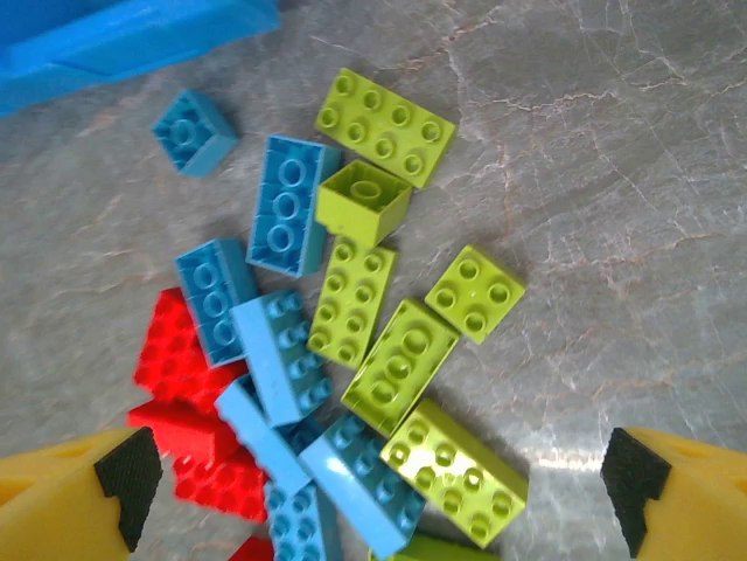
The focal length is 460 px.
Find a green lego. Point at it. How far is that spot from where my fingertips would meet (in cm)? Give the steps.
Where the fingertips would meet: pixel (380, 448), depth ≈ 9.3 cm
Green lego: pixel (432, 450), depth ≈ 21.3 cm
Forward = object depth - fingertip depth = 21.3 - 9.3 = 12.0 cm
Right of the fingertips ≈ 2.5 cm
Down from the fingertips ≈ 4.6 cm
Total distance = √(forward² + right² + down²) = √(12.0² + 2.5² + 4.6²) = 13.1 cm
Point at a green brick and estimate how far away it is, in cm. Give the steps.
Position in the image: (362, 201)
Opposite edges: (321, 185), (401, 221)
Span in the image = √((401 - 321)² + (221 - 185)²) = 88 px
True span ≈ 4.0 cm
Distance from the camera = focal length · true span / span in the image = 460 · 4.0 / 88 = 20.9 cm
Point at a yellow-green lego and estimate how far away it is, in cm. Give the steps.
Position in the image: (405, 139)
Opposite edges: (367, 157), (400, 97)
Span in the image = √((400 - 367)² + (157 - 97)²) = 68 px
True span ≈ 3.1 cm
Distance from the camera = focal length · true span / span in the image = 460 · 3.1 / 68 = 21.0 cm
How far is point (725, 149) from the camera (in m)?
0.17
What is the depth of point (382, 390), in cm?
23.0
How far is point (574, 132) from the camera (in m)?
0.19
